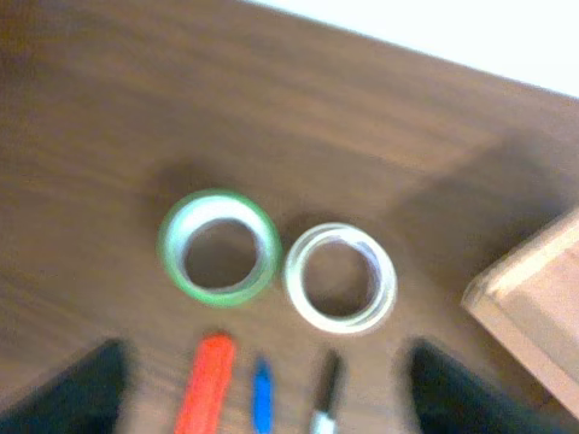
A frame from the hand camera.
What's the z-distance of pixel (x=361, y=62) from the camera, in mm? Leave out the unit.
445
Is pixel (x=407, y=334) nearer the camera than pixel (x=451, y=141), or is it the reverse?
pixel (x=407, y=334)
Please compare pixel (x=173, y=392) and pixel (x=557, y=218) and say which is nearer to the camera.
pixel (x=173, y=392)
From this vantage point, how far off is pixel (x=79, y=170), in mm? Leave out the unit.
366
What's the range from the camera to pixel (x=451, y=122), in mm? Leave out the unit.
439
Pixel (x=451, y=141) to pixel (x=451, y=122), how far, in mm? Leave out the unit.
24
